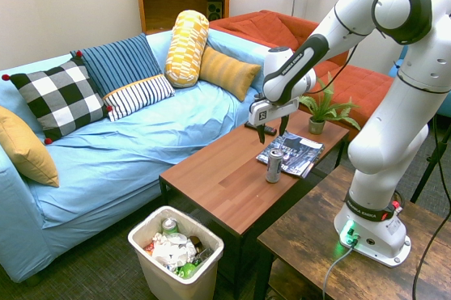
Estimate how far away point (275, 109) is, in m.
1.117
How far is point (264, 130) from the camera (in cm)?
114.6
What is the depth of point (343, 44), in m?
0.782
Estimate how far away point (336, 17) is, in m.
0.761
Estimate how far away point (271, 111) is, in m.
1.108
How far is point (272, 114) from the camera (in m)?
1.116
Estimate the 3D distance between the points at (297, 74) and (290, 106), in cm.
29.9
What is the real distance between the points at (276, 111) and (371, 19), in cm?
45.9
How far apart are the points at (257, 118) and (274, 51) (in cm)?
22.7
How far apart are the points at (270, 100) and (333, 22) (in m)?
0.270
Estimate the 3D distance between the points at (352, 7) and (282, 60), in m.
0.292
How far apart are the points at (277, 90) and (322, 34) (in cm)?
19.4
